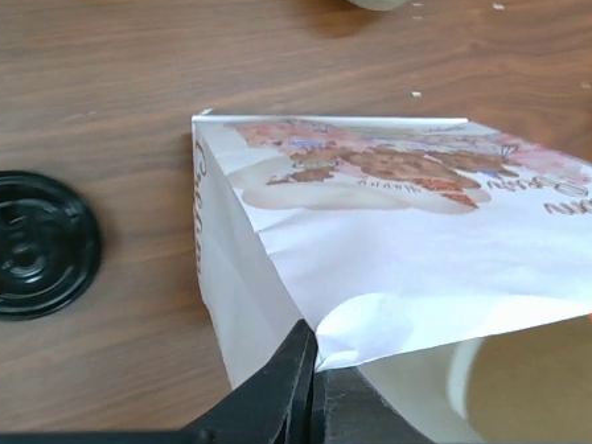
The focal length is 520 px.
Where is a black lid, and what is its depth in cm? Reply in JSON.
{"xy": [12, 239], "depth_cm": 31.2}
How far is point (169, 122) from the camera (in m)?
0.360
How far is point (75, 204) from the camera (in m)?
0.317
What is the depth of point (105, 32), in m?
0.341
